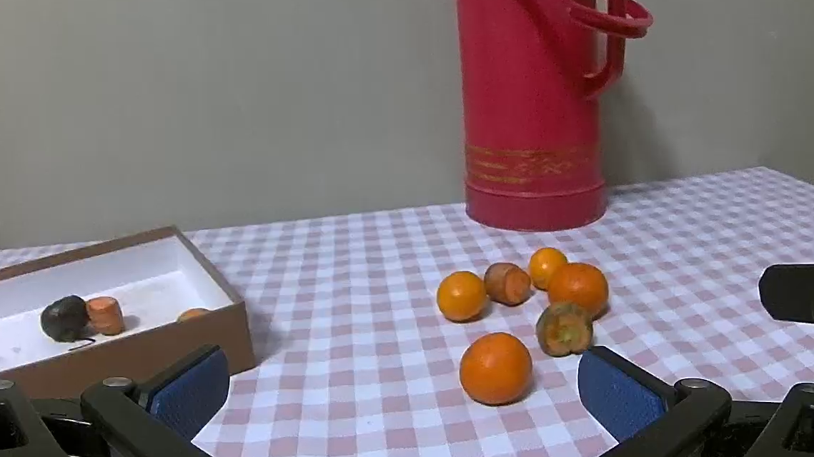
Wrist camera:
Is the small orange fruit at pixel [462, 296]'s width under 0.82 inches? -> no
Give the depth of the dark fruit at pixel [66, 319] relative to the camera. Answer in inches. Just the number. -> 13.3
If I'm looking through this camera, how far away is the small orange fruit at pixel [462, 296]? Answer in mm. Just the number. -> 354
